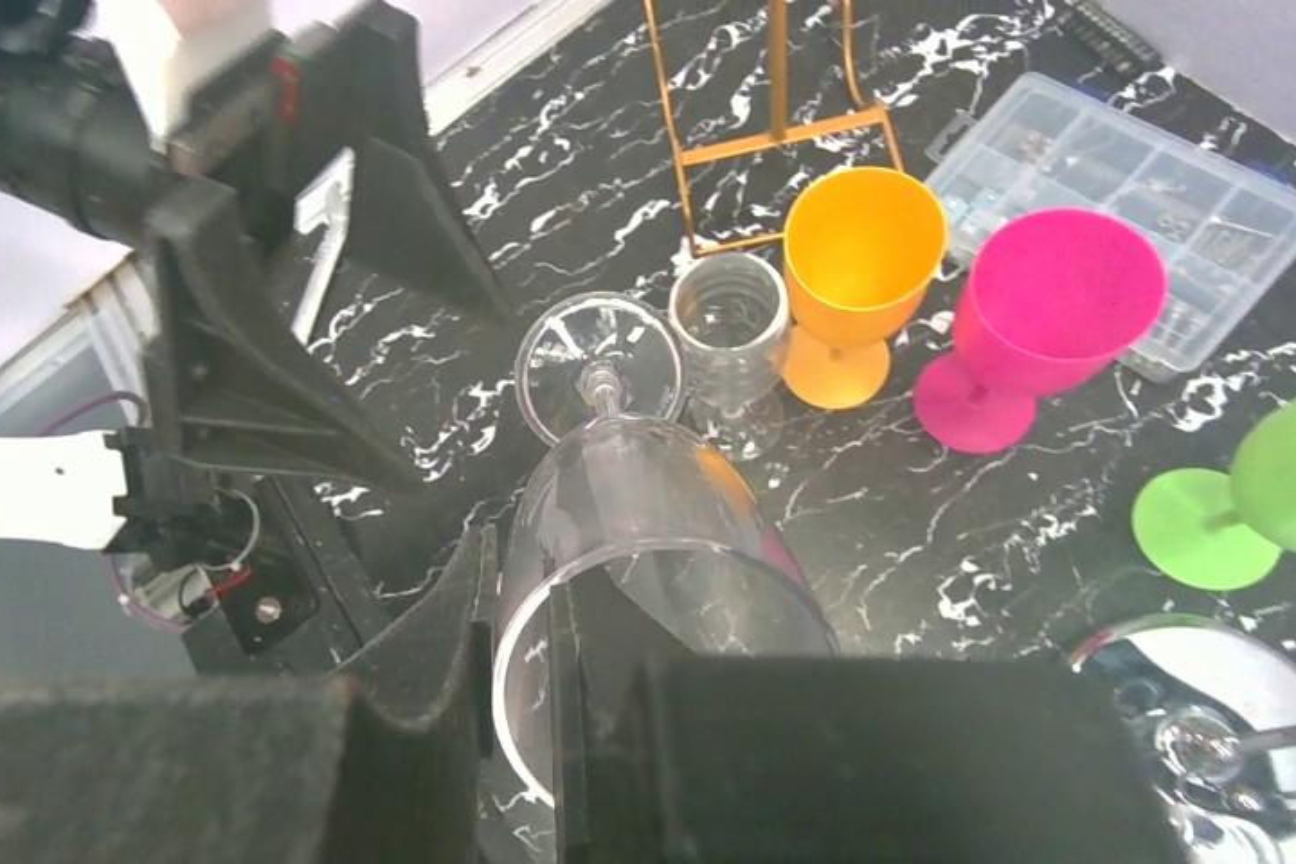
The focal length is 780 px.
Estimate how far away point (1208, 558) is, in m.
0.463
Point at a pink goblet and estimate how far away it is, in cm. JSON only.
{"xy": [1064, 292], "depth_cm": 41.8}
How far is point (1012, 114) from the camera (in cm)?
54.1
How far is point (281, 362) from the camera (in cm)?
22.3
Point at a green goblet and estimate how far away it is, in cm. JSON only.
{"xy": [1214, 521], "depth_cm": 46.5}
